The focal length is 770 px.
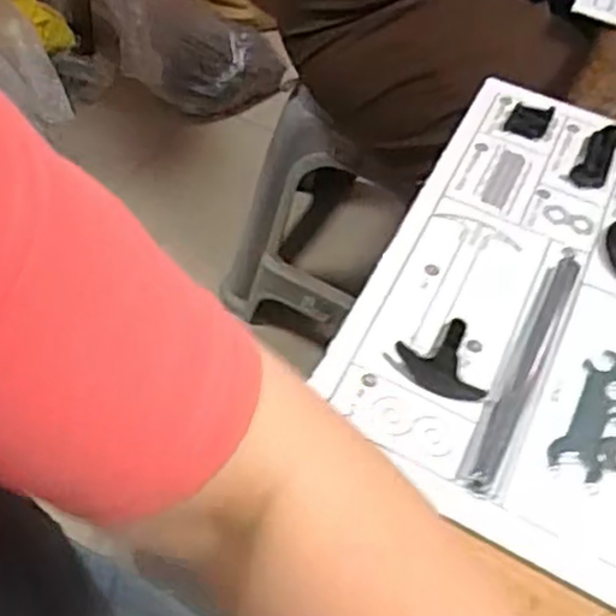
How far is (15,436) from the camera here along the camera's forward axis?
205 millimetres

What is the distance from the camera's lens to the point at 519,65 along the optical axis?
30.17 inches

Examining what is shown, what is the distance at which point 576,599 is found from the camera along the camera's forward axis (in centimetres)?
41.3

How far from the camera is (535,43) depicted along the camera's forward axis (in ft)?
2.534

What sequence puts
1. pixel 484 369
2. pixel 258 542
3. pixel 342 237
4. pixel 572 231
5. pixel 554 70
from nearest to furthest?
1. pixel 258 542
2. pixel 484 369
3. pixel 572 231
4. pixel 554 70
5. pixel 342 237

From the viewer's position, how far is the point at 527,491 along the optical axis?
1.441 feet

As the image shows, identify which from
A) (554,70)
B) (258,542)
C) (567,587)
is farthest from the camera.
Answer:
(554,70)

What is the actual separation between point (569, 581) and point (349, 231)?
1.195 m

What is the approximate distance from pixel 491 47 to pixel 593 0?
9.6 cm

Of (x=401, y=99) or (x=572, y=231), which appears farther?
(x=401, y=99)

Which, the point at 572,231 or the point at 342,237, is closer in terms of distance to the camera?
the point at 572,231

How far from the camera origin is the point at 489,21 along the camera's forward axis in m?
0.786

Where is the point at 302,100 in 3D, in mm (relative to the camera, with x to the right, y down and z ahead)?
(-10, -285, 1054)

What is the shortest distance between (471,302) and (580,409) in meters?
0.089

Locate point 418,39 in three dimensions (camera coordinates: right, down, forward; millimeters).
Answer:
(111, -278, 806)

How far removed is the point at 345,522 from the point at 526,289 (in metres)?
0.306

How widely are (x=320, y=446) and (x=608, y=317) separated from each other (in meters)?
0.320

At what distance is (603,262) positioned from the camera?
55.1cm

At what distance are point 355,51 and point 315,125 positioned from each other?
222 millimetres

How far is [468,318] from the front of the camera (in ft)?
1.652

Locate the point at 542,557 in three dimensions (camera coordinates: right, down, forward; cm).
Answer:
(11.7, 12.7, 42.1)

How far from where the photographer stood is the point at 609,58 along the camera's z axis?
0.696 metres
